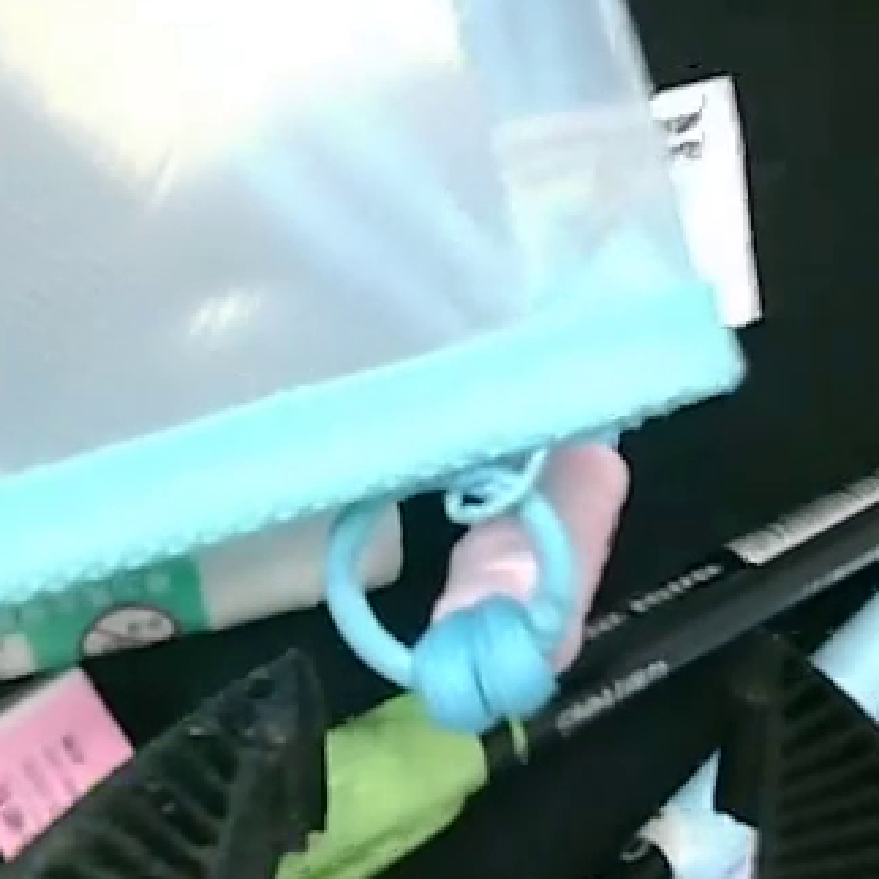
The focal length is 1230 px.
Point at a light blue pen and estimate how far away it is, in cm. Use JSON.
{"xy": [877, 643], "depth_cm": 16.2}
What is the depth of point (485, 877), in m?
0.15
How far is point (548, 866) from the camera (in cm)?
15.5
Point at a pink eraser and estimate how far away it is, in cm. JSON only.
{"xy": [36, 766], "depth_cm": 12.3}
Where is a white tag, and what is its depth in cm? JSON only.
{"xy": [706, 161], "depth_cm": 16.3}
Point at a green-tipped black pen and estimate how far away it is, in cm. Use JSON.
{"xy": [768, 556], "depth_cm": 15.2}
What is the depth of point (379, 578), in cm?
14.2
